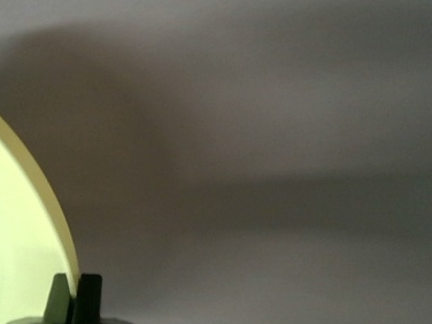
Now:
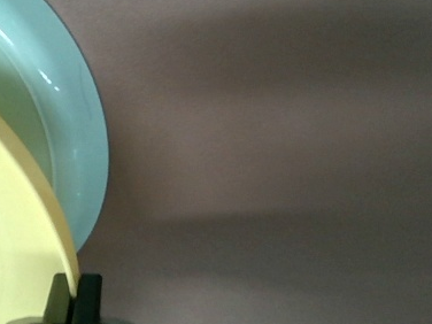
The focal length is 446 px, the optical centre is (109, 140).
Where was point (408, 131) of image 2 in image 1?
[120, 251]
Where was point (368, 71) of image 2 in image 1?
[94, 218]
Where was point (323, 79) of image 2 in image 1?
[72, 220]
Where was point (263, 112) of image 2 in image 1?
hidden
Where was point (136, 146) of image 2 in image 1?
out of view
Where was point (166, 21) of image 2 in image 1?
out of view
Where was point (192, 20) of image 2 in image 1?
hidden
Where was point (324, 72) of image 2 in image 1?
[72, 216]
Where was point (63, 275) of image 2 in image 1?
on the gripper
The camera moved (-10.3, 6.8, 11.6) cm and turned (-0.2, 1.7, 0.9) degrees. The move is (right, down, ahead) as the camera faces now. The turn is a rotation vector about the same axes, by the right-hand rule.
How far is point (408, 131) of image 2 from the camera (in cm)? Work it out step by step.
Match in image 1: (120, 251)
Lens distortion: small
Without the rotation = (120, 251) rotated by (0.2, -1.7, -0.9) degrees = (108, 249)
Disparity in x = 108 − 408 = -300 px
Pixels from centre = 108 − 109 = -1 px
Depth = (focal length × move right − pixels from centre × move ahead) ÷ disparity = (446 × (-10.3) − (-1) × 11.6) ÷ (-300) = (-4593.8 − (-11.6)) ÷ (-300) = -4582.2 ÷ (-300) = 15.3 cm
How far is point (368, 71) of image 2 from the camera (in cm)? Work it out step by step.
Match in image 1: (94, 218)
Lens distortion: small
Without the rotation = (94, 218) rotated by (0.2, -1.7, -0.9) degrees = (82, 217)
Disparity in x = 82 − 368 = -286 px
Pixels from centre = 82 − 109 = -27 px
Depth = (focal length × move right − pixels from centre × move ahead) ÷ disparity = (446 × (-10.3) − (-27) × 11.6) ÷ (-286) = (-4593.8 − (-313.2)) ÷ (-286) = -4280.6 ÷ (-286) = 15.0 cm
